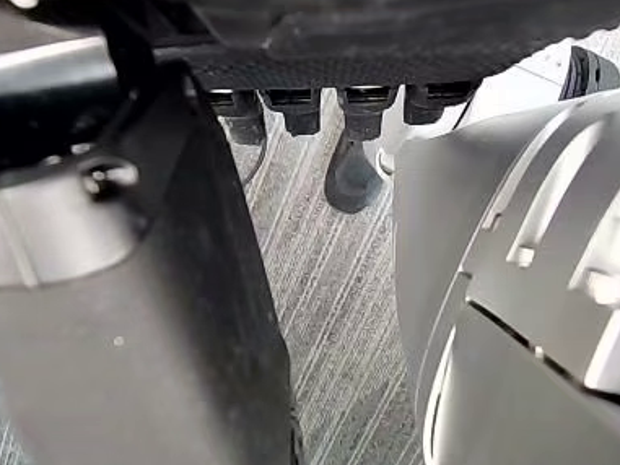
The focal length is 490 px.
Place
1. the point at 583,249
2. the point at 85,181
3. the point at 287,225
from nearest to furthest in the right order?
the point at 85,181
the point at 583,249
the point at 287,225

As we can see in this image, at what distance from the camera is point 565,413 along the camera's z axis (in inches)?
3.17

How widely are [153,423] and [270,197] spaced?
55.6 centimetres

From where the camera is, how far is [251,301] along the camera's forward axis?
6.6 cm

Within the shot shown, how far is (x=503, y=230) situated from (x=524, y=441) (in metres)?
0.049

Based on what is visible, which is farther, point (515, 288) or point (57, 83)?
point (515, 288)

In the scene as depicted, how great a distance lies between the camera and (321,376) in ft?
2.234

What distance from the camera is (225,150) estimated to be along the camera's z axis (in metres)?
0.072

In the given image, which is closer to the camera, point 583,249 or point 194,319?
point 194,319

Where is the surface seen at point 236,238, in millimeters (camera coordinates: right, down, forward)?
(-10, 1, 66)

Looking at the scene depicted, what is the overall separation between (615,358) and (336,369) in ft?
2.041

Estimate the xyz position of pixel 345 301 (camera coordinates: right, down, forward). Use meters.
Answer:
(0.047, 0.091, 0.643)

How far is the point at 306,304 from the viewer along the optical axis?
2.132ft

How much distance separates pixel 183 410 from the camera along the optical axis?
0.056 m

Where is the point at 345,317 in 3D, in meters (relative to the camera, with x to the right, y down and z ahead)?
(0.048, 0.113, 0.650)

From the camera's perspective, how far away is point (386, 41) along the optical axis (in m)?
0.062

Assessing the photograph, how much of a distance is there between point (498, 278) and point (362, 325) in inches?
21.72

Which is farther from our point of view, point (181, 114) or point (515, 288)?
point (515, 288)

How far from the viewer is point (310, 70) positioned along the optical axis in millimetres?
85

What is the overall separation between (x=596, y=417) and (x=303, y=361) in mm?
619

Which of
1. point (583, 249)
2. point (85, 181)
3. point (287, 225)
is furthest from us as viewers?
point (287, 225)

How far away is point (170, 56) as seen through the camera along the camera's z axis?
0.070 m

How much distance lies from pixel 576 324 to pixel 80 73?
0.084 m
